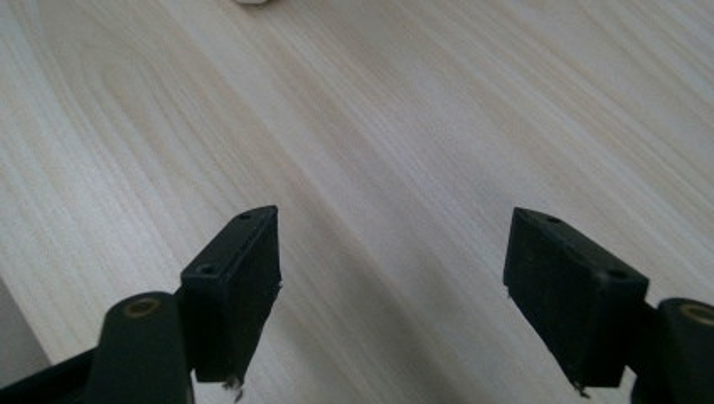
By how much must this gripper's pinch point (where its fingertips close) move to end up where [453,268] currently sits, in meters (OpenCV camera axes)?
(0.027, 0.018, 0.023)

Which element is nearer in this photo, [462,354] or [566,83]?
[462,354]

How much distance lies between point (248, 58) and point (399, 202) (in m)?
0.089

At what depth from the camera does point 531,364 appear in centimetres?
12.7

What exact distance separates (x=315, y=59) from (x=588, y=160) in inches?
4.73

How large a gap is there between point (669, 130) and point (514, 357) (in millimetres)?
117

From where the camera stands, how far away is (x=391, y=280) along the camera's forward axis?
133 mm

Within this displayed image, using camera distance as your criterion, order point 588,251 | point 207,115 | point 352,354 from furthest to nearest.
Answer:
point 207,115
point 352,354
point 588,251

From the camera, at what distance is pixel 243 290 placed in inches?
2.88

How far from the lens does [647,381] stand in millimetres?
61

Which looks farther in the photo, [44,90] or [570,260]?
[44,90]

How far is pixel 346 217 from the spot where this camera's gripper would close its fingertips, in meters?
0.029

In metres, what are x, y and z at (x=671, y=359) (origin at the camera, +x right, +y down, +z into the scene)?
(0.047, 0.024, 0.054)

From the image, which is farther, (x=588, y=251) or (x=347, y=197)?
(x=347, y=197)

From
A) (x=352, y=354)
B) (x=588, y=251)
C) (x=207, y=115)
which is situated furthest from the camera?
(x=207, y=115)

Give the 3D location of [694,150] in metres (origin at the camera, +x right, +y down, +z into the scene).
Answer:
(0.140, -0.021, 0.151)

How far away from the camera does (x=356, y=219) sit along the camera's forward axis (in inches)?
5.45

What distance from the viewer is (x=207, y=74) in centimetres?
15.2

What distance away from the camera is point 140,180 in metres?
0.139

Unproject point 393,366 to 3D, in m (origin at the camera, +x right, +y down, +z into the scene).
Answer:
(0.013, 0.057, 0.126)

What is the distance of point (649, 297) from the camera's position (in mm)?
135

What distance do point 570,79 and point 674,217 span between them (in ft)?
0.227

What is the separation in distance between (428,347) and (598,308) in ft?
0.239

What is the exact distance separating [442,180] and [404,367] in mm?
70

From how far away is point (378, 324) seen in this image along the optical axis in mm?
129

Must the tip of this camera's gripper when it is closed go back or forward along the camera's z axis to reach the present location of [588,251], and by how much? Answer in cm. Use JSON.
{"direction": "back", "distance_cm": 4.1}

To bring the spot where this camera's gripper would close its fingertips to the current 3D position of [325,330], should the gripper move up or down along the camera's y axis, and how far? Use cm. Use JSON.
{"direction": "down", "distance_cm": 3.9}
